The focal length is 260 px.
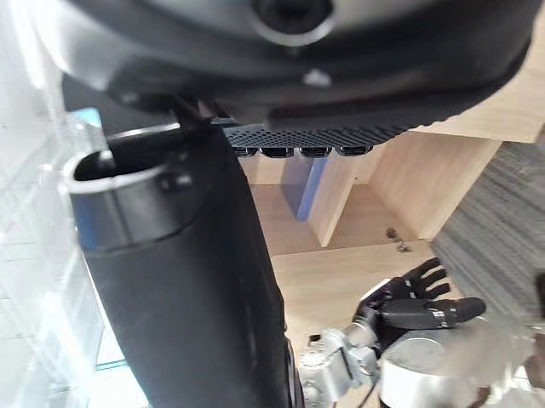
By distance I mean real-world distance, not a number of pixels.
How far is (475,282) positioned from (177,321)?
984 mm

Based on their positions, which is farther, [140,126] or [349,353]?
[349,353]

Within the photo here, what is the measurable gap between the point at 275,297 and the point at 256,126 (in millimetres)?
52

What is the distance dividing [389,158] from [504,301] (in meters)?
0.587

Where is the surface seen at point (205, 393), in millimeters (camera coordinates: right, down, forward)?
(-19, 48, 67)

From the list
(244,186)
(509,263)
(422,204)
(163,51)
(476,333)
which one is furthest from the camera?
(422,204)

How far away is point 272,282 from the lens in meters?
0.081

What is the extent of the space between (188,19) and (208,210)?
32 mm

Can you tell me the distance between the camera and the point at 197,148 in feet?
0.172

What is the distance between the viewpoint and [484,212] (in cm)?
76.7

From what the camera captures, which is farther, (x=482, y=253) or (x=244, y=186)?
(x=482, y=253)

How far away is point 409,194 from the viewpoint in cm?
95.0

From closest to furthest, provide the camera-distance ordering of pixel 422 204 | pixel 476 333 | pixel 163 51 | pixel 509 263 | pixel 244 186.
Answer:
pixel 163 51 → pixel 244 186 → pixel 476 333 → pixel 509 263 → pixel 422 204

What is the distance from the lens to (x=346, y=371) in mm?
323

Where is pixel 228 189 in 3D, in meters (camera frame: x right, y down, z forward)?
(-0.011, -0.004, 0.058)

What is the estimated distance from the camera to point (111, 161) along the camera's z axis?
1.97 inches

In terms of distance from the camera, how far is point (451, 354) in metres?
0.259

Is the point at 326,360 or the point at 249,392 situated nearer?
the point at 249,392

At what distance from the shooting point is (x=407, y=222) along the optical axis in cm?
96.9

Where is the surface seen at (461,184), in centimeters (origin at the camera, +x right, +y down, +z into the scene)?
(57.8, -7.8, 81.1)

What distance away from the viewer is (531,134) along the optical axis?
0.656m

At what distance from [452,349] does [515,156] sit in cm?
70.0

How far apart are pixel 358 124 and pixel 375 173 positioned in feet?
3.707
